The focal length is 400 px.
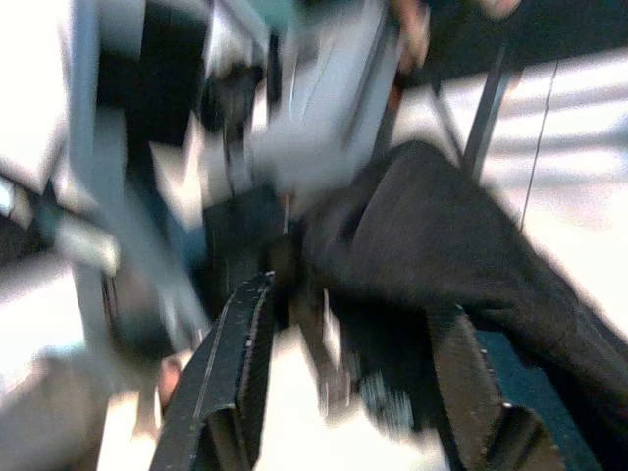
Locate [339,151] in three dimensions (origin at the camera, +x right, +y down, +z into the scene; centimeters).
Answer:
(6.0, -18.4, 93.3)

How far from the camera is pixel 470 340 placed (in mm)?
80

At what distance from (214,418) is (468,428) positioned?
0.049 meters

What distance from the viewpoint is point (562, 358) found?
3.42 inches

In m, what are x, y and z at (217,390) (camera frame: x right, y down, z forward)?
(-0.017, 0.029, 0.070)

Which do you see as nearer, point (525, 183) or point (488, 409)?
point (488, 409)

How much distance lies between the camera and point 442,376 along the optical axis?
88mm

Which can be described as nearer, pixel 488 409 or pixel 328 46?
pixel 488 409

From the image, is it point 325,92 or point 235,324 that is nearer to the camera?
point 235,324

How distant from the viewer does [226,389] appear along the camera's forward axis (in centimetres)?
7.0

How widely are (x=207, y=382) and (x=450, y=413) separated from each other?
5.3cm

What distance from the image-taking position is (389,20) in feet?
3.379

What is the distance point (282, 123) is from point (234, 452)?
92.6cm

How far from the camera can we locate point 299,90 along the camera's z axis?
96.3 cm

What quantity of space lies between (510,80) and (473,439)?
1.138 m

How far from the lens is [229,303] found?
0.093m

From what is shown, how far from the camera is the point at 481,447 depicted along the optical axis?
7.3 cm

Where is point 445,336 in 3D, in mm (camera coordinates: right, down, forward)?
(29, 23, 87)

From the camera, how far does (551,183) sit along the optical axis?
0.851 m

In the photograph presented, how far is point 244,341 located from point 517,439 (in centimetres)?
5.2
